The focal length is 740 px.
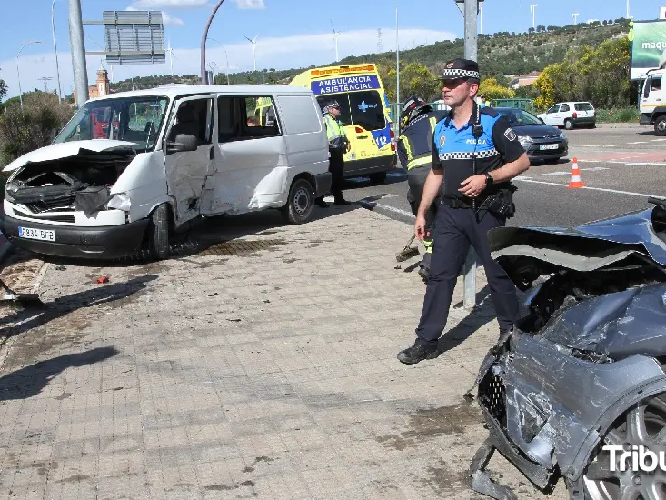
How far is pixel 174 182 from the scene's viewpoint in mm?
8958

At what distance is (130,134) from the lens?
9.09 m

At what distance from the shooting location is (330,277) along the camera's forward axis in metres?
7.76

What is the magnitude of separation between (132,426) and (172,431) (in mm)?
263

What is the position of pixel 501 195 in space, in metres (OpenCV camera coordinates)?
(1.07, -0.35, 4.74)

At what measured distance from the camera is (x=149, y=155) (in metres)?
8.54

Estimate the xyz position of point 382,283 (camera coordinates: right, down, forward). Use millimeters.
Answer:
(502, 334, 7447)

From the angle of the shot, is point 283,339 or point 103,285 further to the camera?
point 103,285

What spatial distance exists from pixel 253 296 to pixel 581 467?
15.1 feet

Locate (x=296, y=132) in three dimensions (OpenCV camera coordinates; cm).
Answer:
(-54, -176, 1103)

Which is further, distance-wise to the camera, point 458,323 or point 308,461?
point 458,323

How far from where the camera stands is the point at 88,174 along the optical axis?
8.83m

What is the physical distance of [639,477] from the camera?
2810mm

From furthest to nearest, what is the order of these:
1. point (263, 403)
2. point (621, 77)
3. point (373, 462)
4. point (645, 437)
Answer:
point (621, 77), point (263, 403), point (373, 462), point (645, 437)

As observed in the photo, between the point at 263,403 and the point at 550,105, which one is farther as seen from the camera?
the point at 550,105

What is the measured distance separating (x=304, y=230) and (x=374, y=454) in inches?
282

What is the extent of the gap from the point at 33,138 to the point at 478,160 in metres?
18.1

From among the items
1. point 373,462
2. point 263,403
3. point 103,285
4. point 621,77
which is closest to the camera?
point 373,462

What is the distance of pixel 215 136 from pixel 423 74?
54557 millimetres

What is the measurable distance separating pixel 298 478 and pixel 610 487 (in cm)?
145

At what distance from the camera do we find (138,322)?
6389mm

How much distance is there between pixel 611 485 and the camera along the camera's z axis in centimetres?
294

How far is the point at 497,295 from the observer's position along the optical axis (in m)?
4.74
